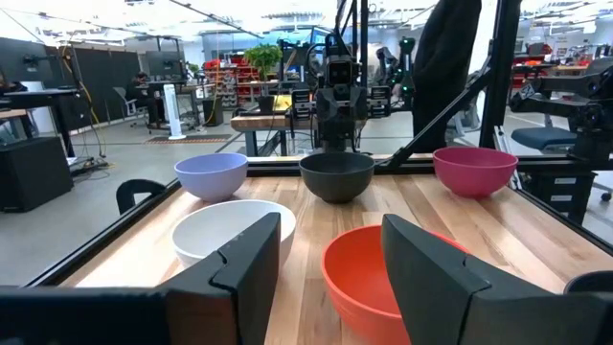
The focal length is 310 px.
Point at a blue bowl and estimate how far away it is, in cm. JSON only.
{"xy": [212, 173], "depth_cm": 59.0}
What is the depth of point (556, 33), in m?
4.241
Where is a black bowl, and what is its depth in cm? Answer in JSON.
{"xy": [324, 175], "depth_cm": 55.6}
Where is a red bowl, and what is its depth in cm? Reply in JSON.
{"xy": [360, 292], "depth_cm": 35.0}
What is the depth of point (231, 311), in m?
0.060
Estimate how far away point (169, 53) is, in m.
4.902
